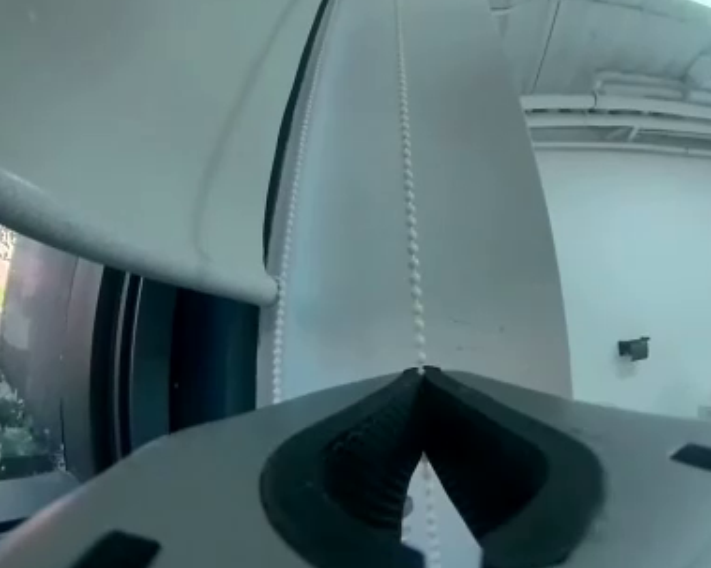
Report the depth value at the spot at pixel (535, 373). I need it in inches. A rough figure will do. Maybe 6 in.
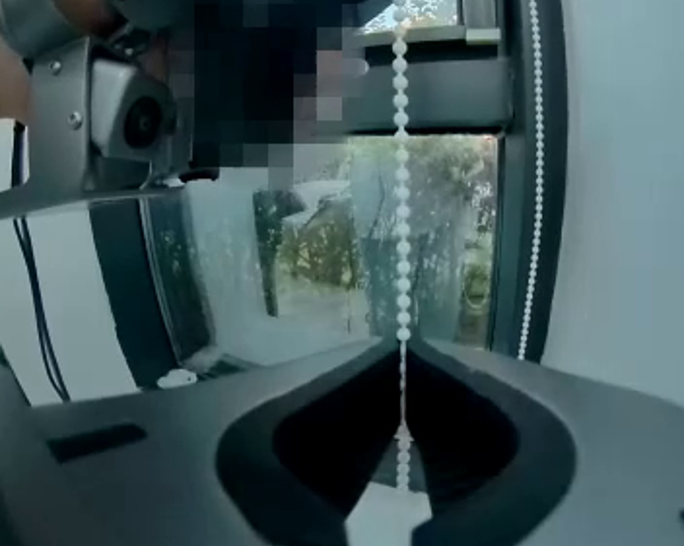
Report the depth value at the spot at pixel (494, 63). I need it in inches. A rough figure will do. Maybe 8 in.
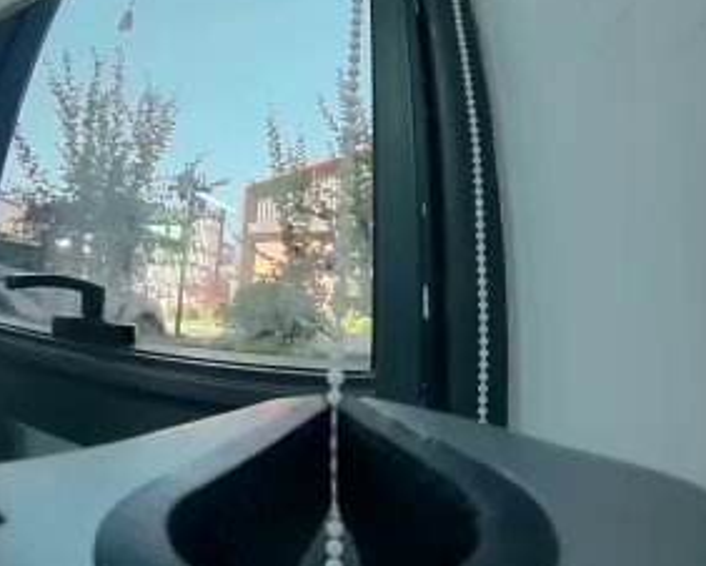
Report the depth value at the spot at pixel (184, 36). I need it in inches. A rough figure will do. Maybe 15 in.
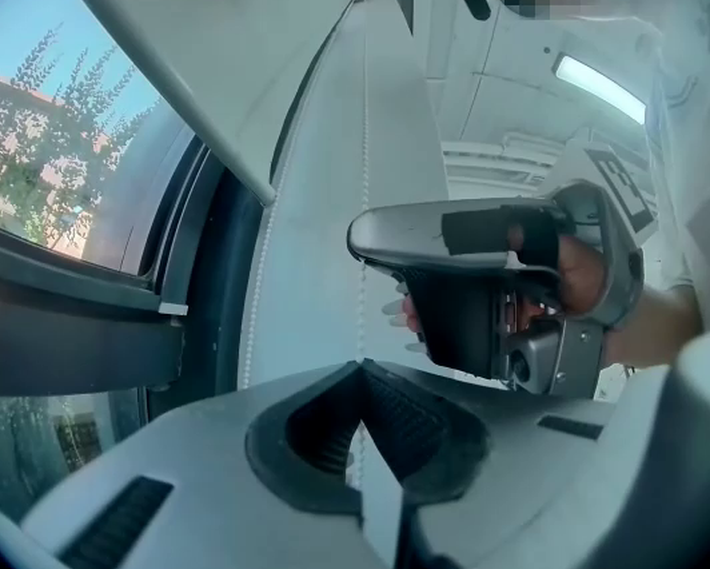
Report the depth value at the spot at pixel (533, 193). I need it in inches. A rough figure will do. Maybe 63 in.
